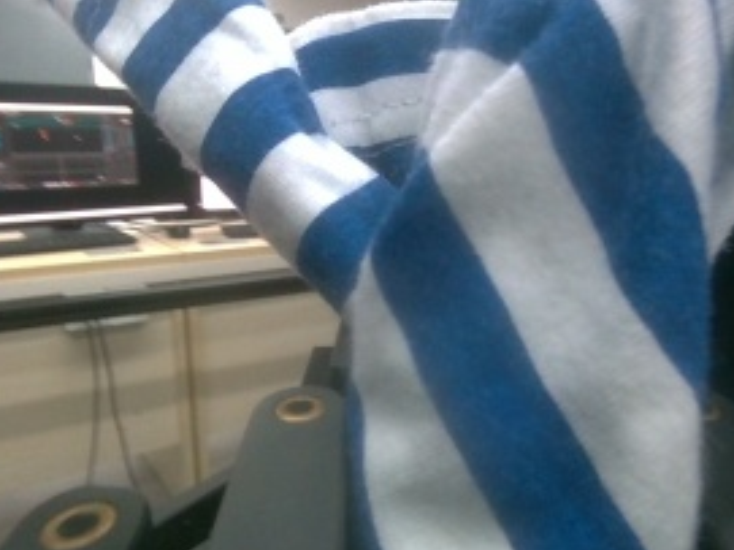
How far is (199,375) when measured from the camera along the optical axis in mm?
1532

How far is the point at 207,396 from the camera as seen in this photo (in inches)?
61.34

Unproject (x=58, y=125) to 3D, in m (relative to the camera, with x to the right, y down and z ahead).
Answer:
(-0.761, -0.369, 1.505)

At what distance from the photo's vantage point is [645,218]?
5.8cm

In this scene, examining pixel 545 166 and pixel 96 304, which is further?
pixel 96 304

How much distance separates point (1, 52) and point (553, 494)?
3.639 metres

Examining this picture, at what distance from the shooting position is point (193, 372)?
5.002 ft

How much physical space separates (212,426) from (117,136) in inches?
31.82

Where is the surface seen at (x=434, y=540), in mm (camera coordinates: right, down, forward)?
(8, 29, 64)

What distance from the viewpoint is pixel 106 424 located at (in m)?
1.407

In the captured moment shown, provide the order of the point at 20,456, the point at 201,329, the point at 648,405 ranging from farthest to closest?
the point at 201,329 > the point at 20,456 > the point at 648,405

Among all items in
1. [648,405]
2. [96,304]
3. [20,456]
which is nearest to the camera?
[648,405]

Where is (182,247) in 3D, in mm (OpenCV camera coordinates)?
(-451, -67, 1483)

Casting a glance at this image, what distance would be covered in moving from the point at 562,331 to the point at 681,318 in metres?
0.012

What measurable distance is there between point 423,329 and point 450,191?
0.052ft

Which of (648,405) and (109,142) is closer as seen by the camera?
(648,405)

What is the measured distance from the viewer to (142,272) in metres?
1.271

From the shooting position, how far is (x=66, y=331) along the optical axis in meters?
1.316

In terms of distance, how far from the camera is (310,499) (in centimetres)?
6.3

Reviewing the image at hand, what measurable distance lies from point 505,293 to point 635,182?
18mm

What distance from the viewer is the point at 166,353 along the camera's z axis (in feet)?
4.829

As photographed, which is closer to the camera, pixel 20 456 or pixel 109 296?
pixel 109 296
